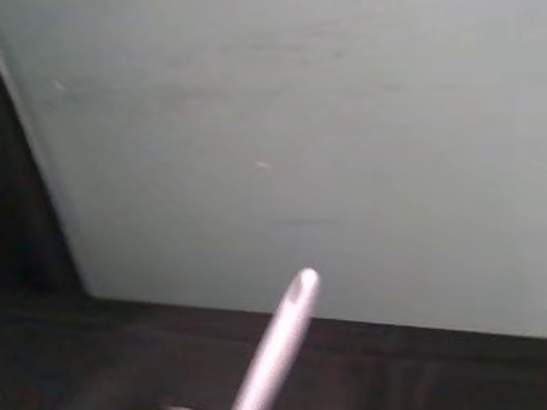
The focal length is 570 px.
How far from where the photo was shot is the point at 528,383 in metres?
0.386

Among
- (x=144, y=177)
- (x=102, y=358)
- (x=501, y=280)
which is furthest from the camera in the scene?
(x=144, y=177)

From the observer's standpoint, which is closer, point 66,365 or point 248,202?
point 66,365

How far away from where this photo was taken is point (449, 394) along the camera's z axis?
0.393 metres

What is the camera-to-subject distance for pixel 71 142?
3.119 feet

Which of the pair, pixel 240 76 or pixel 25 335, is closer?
pixel 25 335

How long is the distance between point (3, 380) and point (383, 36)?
0.545m

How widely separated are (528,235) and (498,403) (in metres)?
0.392

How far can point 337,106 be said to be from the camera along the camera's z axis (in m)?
0.743

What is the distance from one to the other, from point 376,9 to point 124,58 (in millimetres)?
377

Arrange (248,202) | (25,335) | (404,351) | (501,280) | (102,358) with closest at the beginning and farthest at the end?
(404,351), (102,358), (25,335), (501,280), (248,202)

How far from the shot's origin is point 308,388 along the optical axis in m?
0.424

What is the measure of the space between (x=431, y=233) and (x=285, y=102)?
0.265m

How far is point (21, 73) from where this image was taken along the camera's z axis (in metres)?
0.932

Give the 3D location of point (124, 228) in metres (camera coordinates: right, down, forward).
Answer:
(-0.255, 0.041, 0.986)

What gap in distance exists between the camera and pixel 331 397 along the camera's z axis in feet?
1.351

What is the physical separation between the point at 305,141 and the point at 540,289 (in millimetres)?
369

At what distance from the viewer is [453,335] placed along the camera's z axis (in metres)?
0.447

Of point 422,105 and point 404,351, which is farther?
point 422,105

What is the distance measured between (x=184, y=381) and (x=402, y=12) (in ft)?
1.560

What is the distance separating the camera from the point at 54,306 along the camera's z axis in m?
0.611

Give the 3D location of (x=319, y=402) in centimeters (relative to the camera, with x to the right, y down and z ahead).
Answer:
(3.4, 14.4, 41.0)

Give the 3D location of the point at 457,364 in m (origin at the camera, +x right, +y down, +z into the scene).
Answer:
(0.138, 0.119, 0.418)
